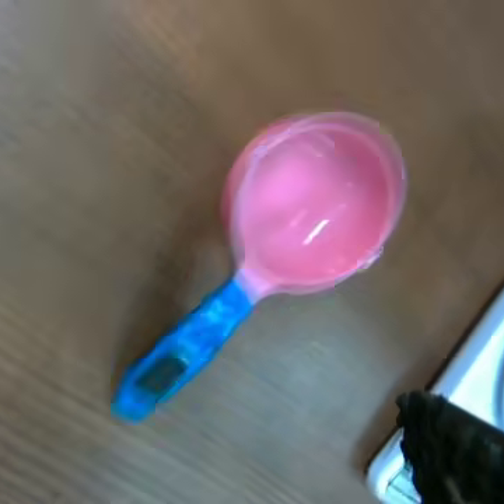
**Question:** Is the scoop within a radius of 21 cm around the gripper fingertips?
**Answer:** Yes

